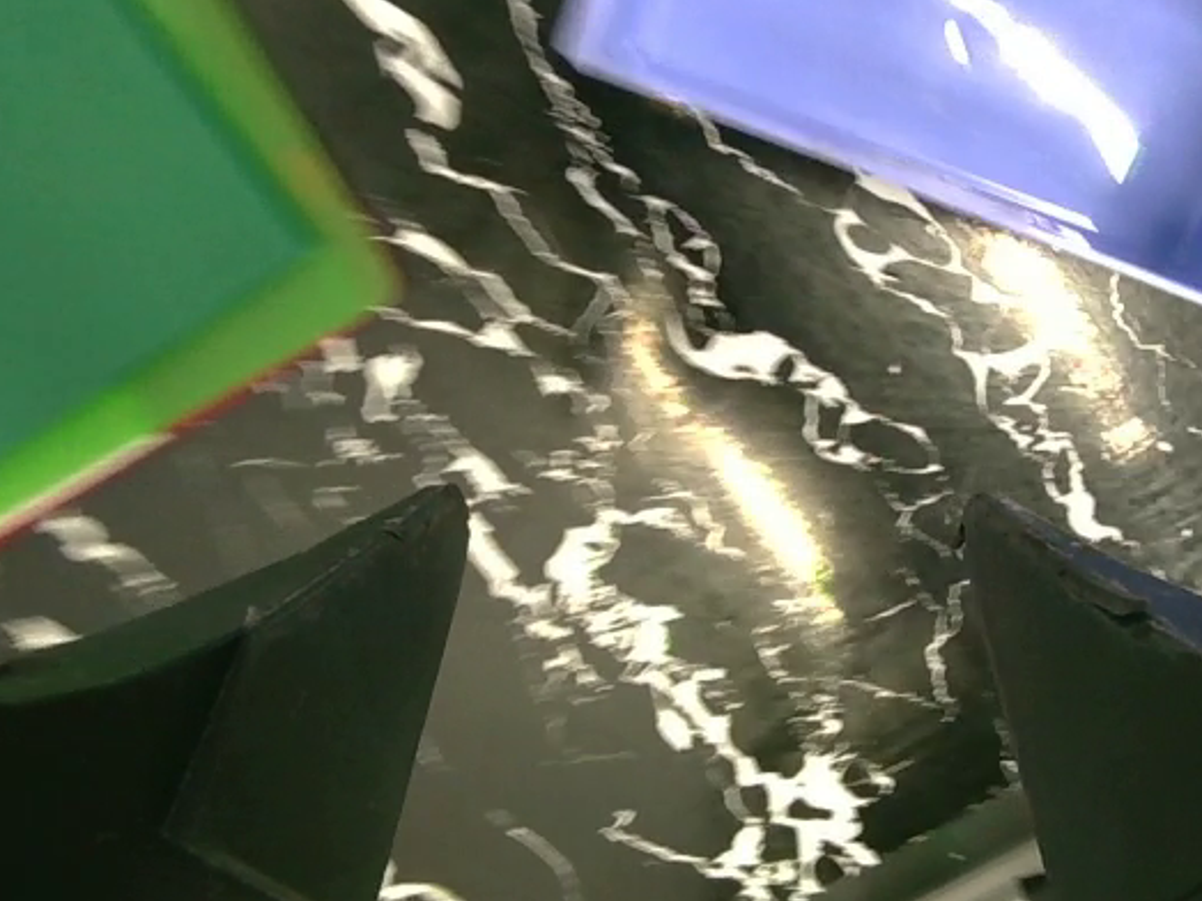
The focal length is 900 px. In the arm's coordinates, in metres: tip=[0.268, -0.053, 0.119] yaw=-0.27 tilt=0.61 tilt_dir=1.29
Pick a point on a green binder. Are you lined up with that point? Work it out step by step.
Green binder: pixel (180, 247)
Where the gripper would land if it went straight down: (715, 361)
Offset right in the picture ≈ -0.143 m
Offset up in the picture ≈ 0.032 m
Picture right, in the arm's axes = (cos(yaw), sin(yaw)) = (cos(-0.27), sin(-0.27)) = (0.964, -0.267)
Picture up, in the arm's axes = (-sin(yaw), cos(yaw)) = (0.267, 0.964)
Move = offset right × picture right + offset up × picture up = -0.143 × (0.964, -0.267) + 0.032 × (0.267, 0.964) = (-0.129, 0.069) m
Target = tip + move = (0.268, -0.053) + (-0.129, 0.069) = (0.139, 0.016) m
Distance to move = √((-0.129)² + 0.069²) = 0.146 m
Lined up (within 0.02 m)? 0.146 ≥ 0.02, so no
